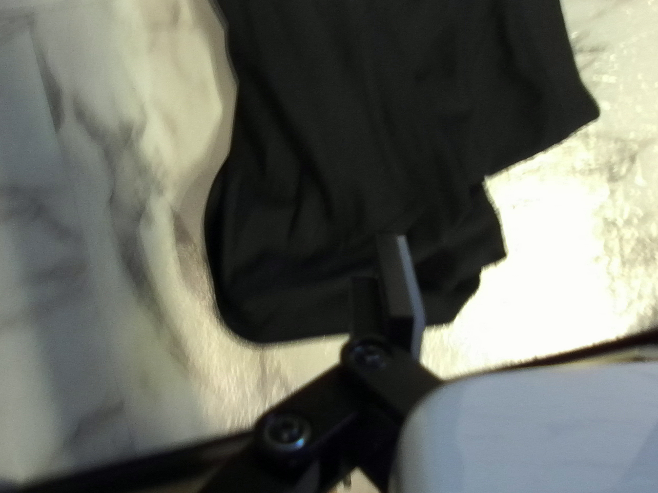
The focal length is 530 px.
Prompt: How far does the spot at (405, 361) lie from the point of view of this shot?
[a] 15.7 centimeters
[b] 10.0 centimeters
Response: b

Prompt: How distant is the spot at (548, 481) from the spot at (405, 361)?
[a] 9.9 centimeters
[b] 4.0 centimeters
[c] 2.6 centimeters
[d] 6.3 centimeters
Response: b

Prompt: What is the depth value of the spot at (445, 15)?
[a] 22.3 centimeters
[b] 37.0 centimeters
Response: b

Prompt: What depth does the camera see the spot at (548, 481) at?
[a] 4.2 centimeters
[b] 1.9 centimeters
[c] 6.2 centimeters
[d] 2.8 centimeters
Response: c

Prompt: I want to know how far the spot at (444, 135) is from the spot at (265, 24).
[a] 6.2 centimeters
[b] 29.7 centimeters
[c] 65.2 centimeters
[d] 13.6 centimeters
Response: d

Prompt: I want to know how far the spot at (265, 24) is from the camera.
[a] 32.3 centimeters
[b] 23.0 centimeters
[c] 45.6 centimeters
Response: a

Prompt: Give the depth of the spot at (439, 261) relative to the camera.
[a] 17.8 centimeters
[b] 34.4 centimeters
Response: b

